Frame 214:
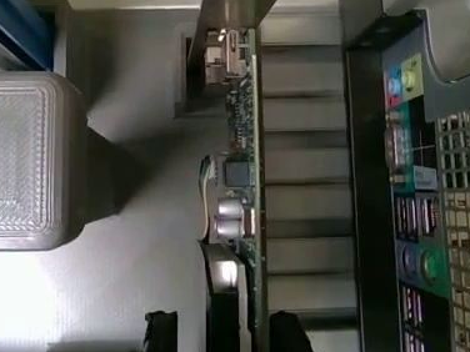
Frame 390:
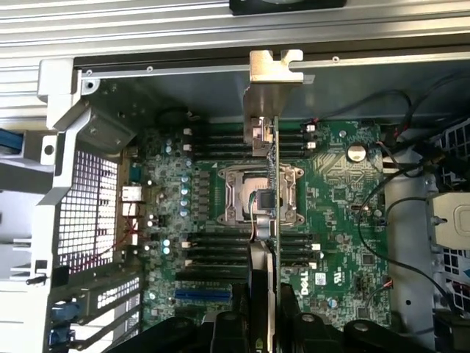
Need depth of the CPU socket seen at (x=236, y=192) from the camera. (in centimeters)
34.6

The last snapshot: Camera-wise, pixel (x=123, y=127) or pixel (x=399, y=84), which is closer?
pixel (x=399, y=84)

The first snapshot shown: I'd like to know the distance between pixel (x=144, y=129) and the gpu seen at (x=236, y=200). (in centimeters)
8.4

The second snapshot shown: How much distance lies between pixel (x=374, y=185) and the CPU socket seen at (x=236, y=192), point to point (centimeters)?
16.1

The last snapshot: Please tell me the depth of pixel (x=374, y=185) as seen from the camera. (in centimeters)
33.5

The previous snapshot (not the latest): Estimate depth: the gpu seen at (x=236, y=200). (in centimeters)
14.6

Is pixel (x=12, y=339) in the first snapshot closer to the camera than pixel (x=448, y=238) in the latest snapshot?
Yes

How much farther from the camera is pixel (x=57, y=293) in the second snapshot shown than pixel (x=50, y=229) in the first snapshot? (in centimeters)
15.9

